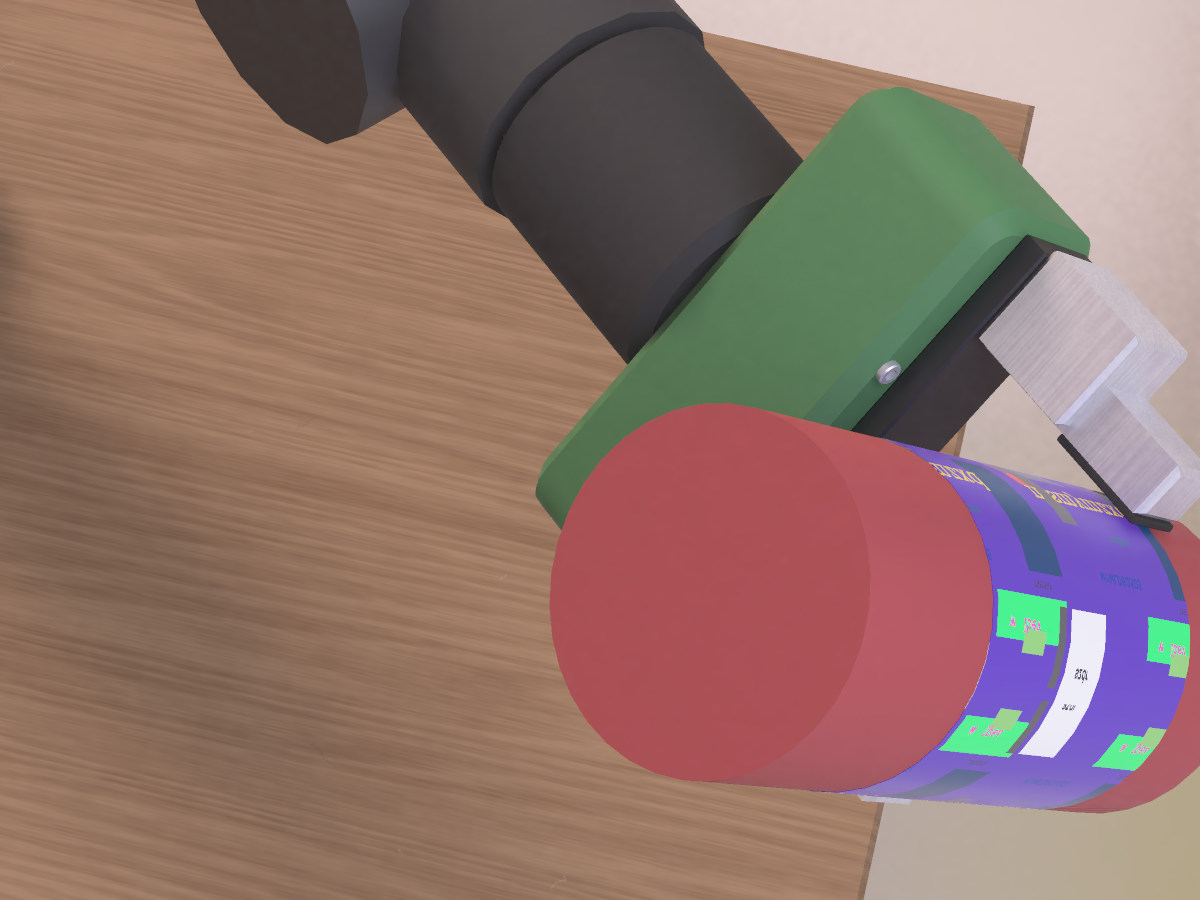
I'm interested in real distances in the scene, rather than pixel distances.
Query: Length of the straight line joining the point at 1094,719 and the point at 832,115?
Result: 60.5 centimeters
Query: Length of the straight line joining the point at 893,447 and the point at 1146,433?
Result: 7.5 centimeters
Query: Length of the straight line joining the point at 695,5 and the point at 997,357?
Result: 161.3 centimeters
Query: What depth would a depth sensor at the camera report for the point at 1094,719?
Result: 62.9 centimeters
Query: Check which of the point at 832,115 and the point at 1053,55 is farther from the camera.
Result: The point at 1053,55
